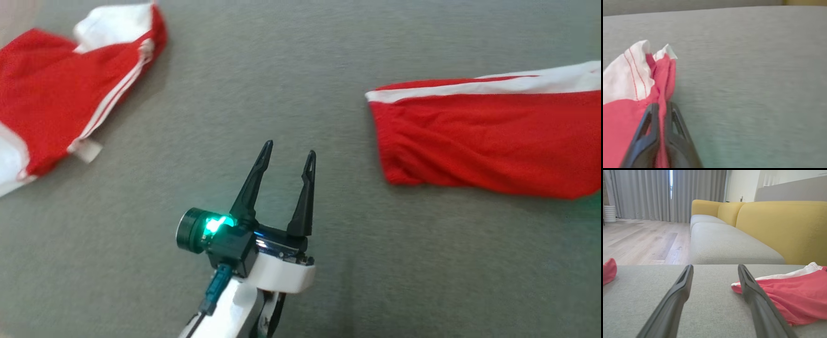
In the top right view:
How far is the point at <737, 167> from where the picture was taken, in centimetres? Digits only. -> 14.7
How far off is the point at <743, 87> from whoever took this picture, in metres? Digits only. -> 0.193
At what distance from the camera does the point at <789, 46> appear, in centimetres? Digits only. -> 23.6
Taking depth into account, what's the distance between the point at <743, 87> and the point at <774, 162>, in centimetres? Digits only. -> 6.6
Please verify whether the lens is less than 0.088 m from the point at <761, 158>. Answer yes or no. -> No
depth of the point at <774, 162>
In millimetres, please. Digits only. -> 154
